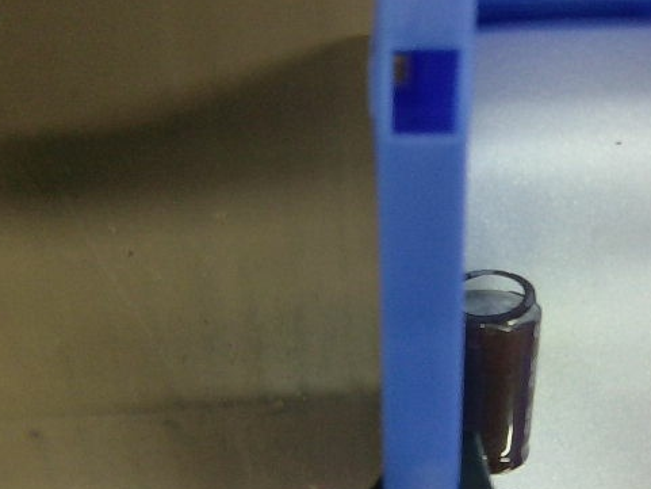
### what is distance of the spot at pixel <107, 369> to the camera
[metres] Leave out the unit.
0.247

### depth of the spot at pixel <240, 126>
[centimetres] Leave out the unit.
21.7

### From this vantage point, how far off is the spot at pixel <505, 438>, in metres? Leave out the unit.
0.190

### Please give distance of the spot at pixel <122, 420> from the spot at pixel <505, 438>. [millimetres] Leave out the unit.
152

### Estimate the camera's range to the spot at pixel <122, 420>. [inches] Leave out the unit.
10.0

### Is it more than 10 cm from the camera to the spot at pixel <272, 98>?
yes

